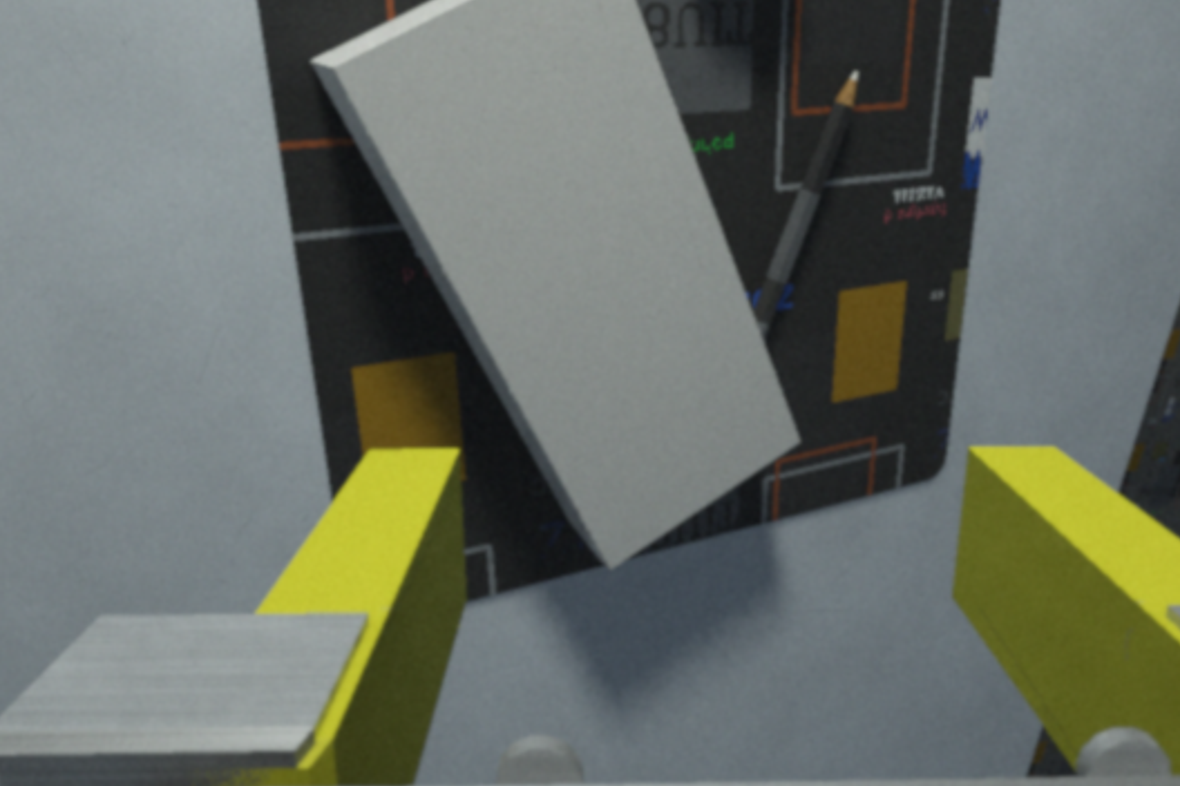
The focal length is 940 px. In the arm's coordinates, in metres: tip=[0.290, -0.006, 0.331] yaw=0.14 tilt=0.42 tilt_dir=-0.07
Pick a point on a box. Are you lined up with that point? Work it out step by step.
Box: at (571, 235)
Where the gripper would land: (343, 183)
Gap right in the image ≈ 0.074 m
Gap up in the image ≈ -0.017 m
Image right, in the arm's axes = (cos(yaw), sin(yaw)) = (cos(0.14), sin(0.14)) = (0.990, 0.140)
Image up, in the arm's axes = (-sin(yaw), cos(yaw)) = (-0.140, 0.990)
Move = gap right × image right + gap up × image up = 0.074 × (0.990, 0.140) + (-0.017) × (-0.140, 0.990) = (0.076, -0.006) m
New position = tip + move = (0.290, -0.006) + (0.076, -0.006) = (0.366, -0.012) m
Distance to move = √(0.076² + (-0.006)²) = 0.076 m
Lined up (within 0.02 m)? 0.076 ≥ 0.02, so no
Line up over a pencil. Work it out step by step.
Pencil: at (805, 206)
Where the gripper would land: (343, 183)
Gap right in the image ≈ 0.207 m
Gap up in the image ≈ -0.021 m
Image right, in the arm's axes = (cos(yaw), sin(yaw)) = (cos(0.14), sin(0.14)) = (0.990, 0.140)
Image up, in the arm's axes = (-sin(yaw), cos(yaw)) = (-0.140, 0.990)
Move = gap right × image right + gap up × image up = 0.207 × (0.990, 0.140) + (-0.021) × (-0.140, 0.990) = (0.208, 0.008) m
New position = tip + move = (0.290, -0.006) + (0.208, 0.008) = (0.498, 0.002) m
Distance to move = √(0.208² + 0.008²) = 0.208 m
Lined up before the move (within 0.02 m)? 0.208 ≥ 0.02, so no
